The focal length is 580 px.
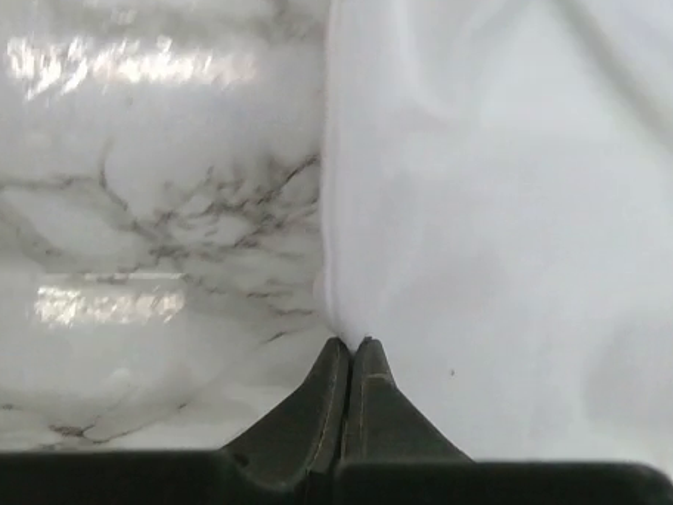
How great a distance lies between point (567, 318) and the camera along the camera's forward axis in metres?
0.263

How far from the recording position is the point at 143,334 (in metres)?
0.252

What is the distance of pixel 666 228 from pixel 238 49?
0.677ft

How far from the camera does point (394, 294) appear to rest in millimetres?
246

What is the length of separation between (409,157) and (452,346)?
8.6 cm

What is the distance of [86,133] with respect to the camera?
0.763ft

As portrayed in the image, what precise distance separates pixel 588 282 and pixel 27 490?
266 millimetres

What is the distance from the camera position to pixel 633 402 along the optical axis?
0.268 metres

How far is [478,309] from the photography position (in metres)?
0.257

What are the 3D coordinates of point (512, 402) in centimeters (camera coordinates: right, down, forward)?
(8.3, 7.0, 26.3)

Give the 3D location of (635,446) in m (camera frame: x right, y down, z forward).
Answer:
(0.148, 0.096, 0.270)

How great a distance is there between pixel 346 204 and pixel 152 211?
79mm

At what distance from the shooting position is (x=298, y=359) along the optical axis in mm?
263

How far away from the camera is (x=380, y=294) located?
24.3 centimetres

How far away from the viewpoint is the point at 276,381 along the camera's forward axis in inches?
10.41

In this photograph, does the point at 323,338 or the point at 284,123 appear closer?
the point at 284,123

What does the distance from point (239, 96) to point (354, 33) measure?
0.052 metres

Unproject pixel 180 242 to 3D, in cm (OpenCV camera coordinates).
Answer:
(-6.4, -0.4, 24.6)

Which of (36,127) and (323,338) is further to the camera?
(323,338)

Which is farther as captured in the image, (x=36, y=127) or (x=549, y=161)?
(x=549, y=161)

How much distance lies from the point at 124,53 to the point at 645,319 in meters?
0.255
